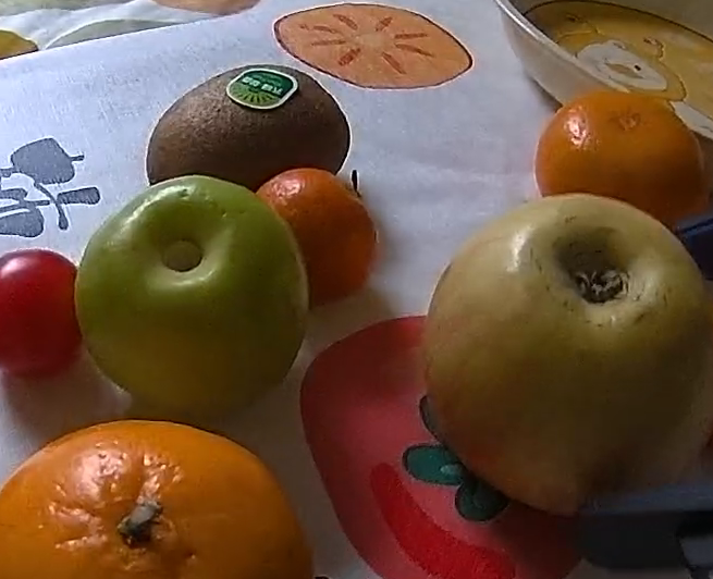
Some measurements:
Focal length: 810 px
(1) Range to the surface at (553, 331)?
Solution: That's 158 mm.
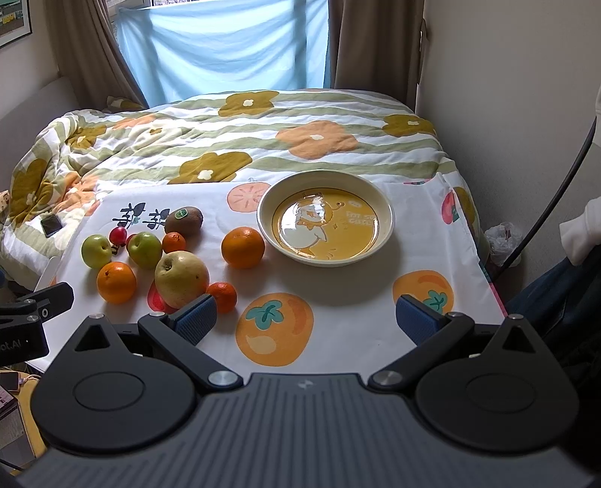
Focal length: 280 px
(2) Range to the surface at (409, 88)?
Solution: That's 1337 mm.
